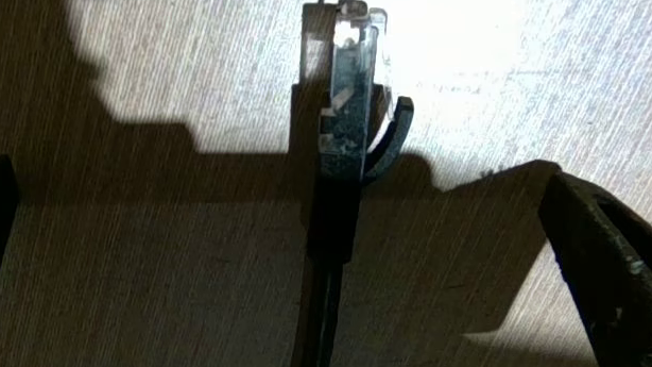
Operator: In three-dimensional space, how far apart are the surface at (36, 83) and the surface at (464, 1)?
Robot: 8.2cm
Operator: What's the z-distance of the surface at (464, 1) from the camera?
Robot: 13.2cm
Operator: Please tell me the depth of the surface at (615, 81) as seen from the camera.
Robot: 14.0cm
